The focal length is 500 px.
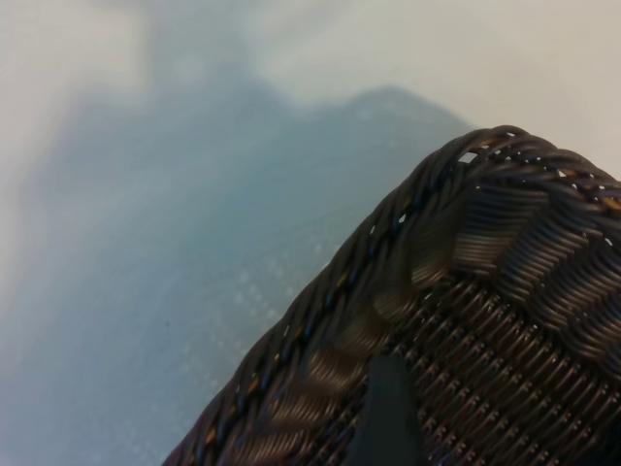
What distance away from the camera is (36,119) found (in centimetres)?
22.7

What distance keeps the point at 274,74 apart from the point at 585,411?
196mm

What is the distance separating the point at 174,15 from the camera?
0.226m

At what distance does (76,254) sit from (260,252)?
0.084 meters

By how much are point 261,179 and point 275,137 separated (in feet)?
0.065

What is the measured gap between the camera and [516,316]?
209 millimetres

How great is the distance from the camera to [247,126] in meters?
0.228

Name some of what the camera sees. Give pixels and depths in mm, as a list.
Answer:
- wicker (504, 252): 201 mm

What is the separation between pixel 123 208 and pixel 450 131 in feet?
0.496

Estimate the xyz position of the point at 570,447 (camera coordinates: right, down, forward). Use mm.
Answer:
(105, 94, 209)

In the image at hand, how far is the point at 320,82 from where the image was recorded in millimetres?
225

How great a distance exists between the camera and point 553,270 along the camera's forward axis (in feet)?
0.650

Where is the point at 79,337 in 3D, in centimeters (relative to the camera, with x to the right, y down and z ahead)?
(-10.7, 5.3, 22.7)

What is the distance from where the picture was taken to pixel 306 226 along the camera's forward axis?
0.750 ft

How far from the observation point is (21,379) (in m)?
0.228
